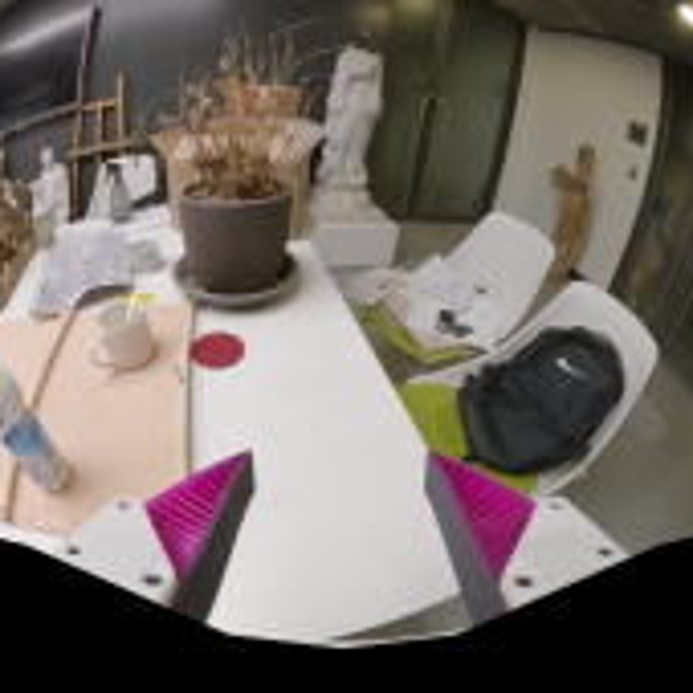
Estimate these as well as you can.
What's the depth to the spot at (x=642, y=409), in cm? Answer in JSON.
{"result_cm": 162.0}
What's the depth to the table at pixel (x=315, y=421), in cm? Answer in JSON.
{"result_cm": 48.0}
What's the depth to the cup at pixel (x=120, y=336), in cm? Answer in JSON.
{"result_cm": 44.7}
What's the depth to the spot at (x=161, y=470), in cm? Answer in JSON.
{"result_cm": 37.5}
